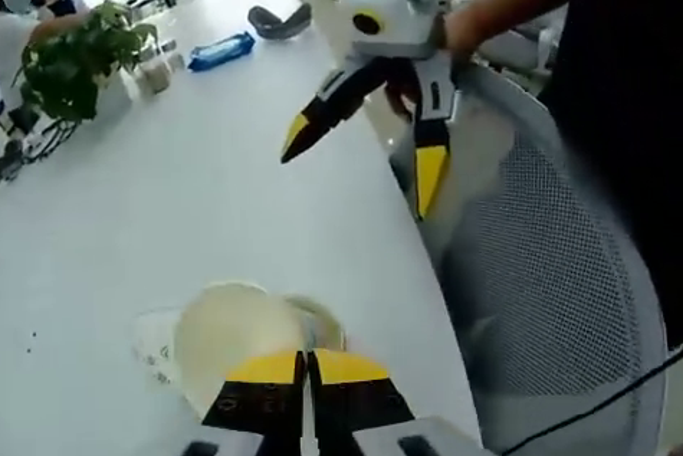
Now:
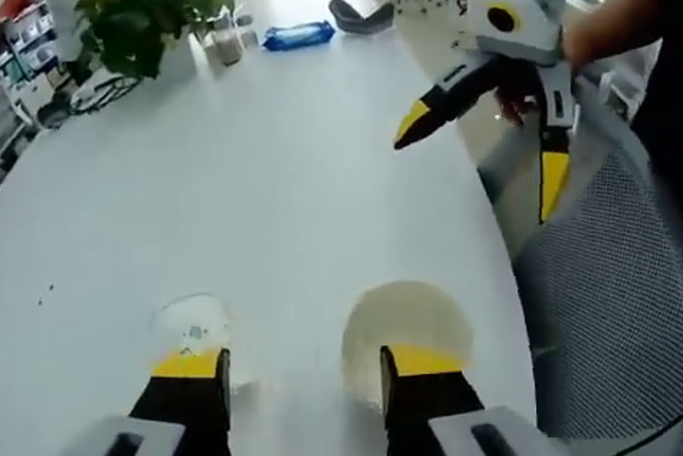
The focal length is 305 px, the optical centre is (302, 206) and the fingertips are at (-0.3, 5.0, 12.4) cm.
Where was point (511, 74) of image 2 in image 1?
[391, 74]
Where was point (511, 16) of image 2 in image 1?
[374, 19]
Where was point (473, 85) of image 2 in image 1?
[355, 88]
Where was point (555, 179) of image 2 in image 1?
[433, 172]
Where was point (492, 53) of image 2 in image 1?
[369, 55]
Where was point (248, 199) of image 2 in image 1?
[184, 224]
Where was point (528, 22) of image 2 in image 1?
[394, 21]
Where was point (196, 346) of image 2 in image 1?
[166, 370]
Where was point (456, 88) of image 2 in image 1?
[335, 95]
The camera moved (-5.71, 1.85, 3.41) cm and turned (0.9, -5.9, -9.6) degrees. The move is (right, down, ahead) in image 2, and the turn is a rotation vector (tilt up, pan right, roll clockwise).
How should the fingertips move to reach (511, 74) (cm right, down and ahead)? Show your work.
Match in image 1: (391, 74)
Lens distortion: too large to triangulate
Depth by eye ~ 20.8 cm
Right of the camera ~ 18.8 cm
Down from the camera ~ -12.0 cm
From the fingertips = (right, down, depth) - fingertips = (18.8, -12.0, 20.8) - (-0.3, 5.0, 12.4) = (19.1, -17.0, 8.4) cm
Between the fingers? no
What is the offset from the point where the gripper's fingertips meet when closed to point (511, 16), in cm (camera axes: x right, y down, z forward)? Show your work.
Match in image 1: (374, 19)
Lens distortion: too large to triangulate
Depth by eye ~ 15.5 cm
Right of the camera ~ 15.7 cm
Down from the camera ~ -14.3 cm
From the fingertips = (right, down, depth) - fingertips = (15.7, -14.3, 15.5) - (-0.3, 5.0, 12.4) = (16.0, -19.3, 3.1) cm
Between the fingers? no
